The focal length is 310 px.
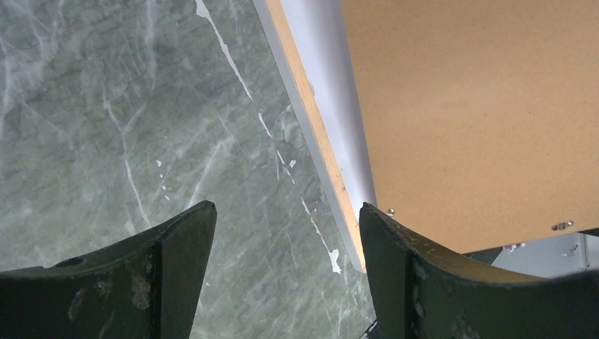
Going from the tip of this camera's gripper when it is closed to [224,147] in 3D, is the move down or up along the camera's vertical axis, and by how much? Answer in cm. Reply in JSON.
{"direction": "up", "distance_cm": 3.9}

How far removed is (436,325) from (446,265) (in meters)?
0.015

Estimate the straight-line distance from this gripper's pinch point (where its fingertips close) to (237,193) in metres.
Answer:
0.151

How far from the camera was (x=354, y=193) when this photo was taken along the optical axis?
0.357 meters

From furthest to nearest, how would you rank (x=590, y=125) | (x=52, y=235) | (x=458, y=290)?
1. (x=590, y=125)
2. (x=52, y=235)
3. (x=458, y=290)

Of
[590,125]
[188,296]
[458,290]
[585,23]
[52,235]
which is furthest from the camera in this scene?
[590,125]

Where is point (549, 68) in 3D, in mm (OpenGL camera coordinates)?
(222, 91, -267)

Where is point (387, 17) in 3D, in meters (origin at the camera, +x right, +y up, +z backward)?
(0.074, 0.129, -0.253)

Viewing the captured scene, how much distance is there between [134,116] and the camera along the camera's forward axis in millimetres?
240

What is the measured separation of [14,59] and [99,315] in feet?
0.747

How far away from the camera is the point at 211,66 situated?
0.267 m

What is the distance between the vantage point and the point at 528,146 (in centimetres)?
30.0

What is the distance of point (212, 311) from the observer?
0.290 m

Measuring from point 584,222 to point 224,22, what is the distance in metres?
0.441

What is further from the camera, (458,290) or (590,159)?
(590,159)

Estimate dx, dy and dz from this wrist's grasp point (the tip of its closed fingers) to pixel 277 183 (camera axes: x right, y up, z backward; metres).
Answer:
(-0.015, 0.005, -0.164)

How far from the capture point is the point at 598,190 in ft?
1.061

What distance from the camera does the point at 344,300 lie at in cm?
37.8

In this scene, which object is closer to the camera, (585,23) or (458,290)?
(458,290)

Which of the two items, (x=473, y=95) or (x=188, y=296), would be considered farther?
(x=473, y=95)

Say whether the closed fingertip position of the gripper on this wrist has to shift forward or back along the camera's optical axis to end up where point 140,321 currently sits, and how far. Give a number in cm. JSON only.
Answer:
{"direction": "back", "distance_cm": 7.1}

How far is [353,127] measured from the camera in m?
0.355

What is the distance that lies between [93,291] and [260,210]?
24.6 centimetres

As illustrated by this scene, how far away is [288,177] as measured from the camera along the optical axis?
31.9 cm

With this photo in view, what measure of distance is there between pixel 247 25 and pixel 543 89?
10.93 inches

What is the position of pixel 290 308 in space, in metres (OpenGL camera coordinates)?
(-0.009, -0.152, -0.337)

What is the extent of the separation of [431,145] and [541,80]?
0.107 metres
